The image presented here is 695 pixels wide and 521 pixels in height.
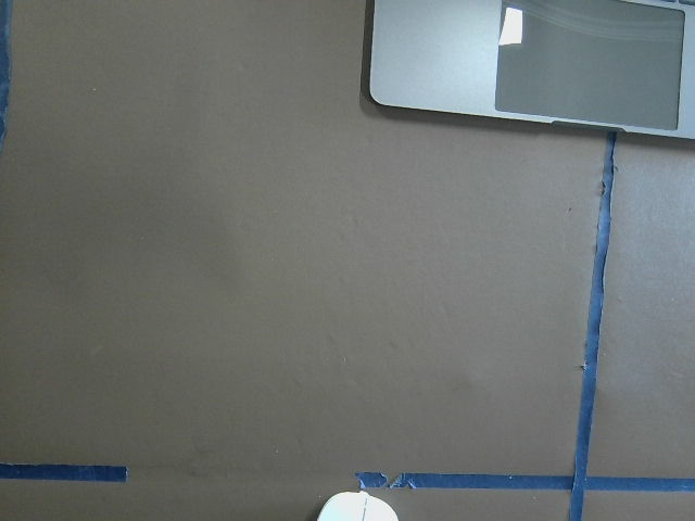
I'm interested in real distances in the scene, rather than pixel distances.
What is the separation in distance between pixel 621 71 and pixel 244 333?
314 millimetres

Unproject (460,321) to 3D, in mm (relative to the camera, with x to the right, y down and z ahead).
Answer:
(77, 40, 344)

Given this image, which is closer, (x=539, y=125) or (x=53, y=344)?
(x=53, y=344)

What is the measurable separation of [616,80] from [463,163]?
12.4cm

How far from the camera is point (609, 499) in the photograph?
0.361m

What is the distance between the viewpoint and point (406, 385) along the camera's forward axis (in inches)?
13.37

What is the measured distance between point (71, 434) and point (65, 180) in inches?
6.16

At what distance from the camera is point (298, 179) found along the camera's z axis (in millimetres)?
326

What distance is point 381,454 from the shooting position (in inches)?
13.31

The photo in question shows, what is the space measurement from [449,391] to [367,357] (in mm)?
61

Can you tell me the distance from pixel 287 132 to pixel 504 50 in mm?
156

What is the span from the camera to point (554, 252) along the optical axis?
35.2 cm

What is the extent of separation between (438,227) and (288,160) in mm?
109

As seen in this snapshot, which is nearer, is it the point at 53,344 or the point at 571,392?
the point at 53,344

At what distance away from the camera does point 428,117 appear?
33.7 centimetres

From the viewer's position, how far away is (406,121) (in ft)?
1.101

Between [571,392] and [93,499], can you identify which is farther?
[571,392]

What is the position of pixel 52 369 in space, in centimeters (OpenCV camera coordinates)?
(-18.1, 6.5, 30.9)

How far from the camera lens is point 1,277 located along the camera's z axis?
11.96 inches

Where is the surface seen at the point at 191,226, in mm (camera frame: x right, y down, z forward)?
(-98, -23, 318)

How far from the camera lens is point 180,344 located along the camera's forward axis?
1.046 feet
